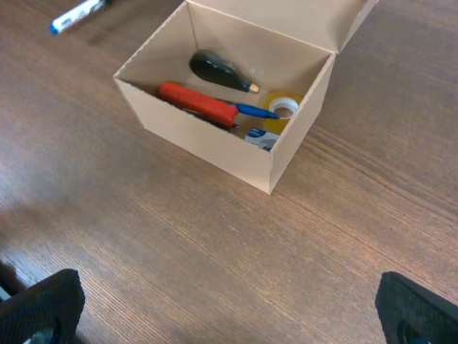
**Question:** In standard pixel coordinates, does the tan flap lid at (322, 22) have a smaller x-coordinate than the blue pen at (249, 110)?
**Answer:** no

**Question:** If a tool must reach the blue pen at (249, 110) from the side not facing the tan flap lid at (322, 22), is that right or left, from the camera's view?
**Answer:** left

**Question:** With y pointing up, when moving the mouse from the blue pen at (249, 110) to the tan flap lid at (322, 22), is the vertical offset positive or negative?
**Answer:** positive

